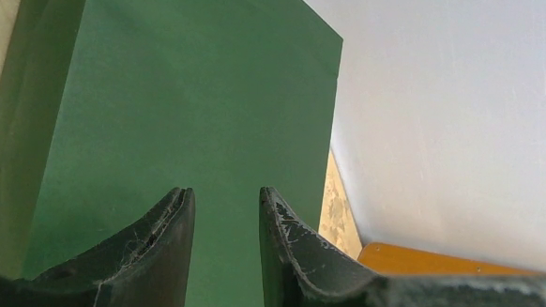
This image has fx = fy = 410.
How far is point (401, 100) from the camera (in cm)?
46.6
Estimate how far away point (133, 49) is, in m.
0.193
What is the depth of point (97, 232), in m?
0.180
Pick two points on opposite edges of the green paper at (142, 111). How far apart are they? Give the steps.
Physical size ≈ 23.5 cm
Opposite edges: (3, 74), (325, 160)
Apparent size = √((325 - 3)² + (160 - 74)²) = 333 px
